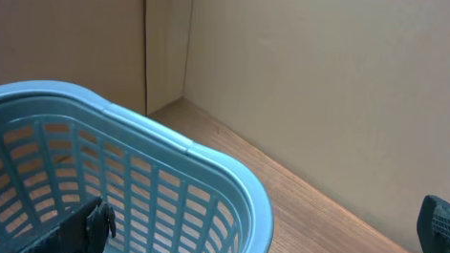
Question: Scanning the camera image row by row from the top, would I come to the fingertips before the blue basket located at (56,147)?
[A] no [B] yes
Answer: A

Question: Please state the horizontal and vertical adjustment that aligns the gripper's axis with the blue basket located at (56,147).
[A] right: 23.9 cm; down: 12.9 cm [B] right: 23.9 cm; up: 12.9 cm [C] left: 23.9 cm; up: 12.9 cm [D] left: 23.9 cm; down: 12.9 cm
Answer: D

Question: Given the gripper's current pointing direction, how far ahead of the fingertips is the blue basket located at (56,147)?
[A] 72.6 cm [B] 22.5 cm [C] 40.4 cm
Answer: B

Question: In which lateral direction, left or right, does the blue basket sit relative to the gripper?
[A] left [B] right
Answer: A

